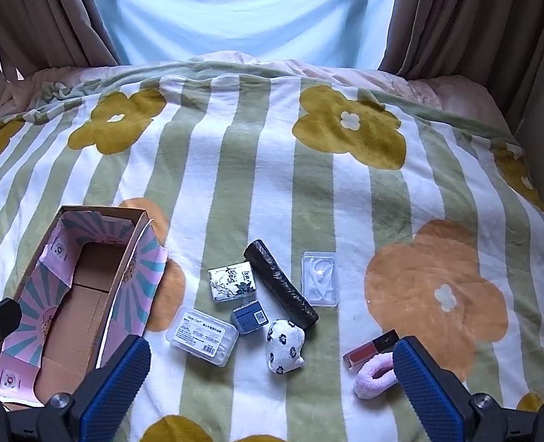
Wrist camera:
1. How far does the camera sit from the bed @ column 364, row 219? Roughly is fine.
47 centimeters
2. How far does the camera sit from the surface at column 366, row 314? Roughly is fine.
39 centimeters
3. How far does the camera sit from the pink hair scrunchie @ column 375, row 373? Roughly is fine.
30 centimeters
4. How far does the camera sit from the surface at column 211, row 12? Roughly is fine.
84 centimeters
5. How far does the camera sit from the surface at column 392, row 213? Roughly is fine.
46 centimeters
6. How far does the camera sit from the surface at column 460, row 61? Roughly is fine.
70 centimeters
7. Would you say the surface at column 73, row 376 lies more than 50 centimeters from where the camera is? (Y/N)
N
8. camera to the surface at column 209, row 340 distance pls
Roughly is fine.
34 centimeters
